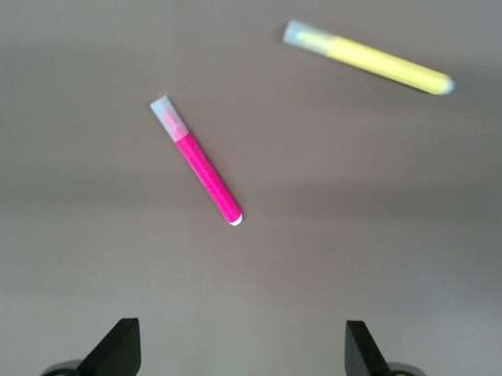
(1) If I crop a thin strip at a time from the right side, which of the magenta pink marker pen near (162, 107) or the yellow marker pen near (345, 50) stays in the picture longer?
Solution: the magenta pink marker pen
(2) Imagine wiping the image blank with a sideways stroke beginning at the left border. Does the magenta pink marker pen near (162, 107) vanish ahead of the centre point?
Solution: yes
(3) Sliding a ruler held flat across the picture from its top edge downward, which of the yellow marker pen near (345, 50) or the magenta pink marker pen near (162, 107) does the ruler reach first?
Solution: the yellow marker pen
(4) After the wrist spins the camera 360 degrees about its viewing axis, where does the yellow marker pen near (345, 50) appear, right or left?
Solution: right
